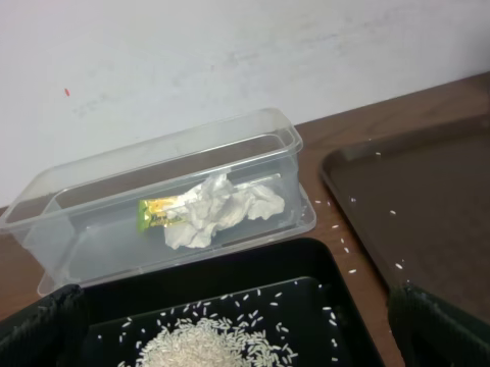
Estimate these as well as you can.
<question>Can you see if the brown tray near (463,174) is left of the fingertips?</question>
<answer>no</answer>
<question>What's the distance from the claw tips to the white tissue? Answer in inches. Roughly is fine. Tell me briefly.</question>
<answer>That's about 10 in.</answer>
<question>Give me the range from the camera to the brown tray. Answer in inches. Roughly is fine. Tell me briefly.</question>
<answer>It's about 15 in away.</answer>
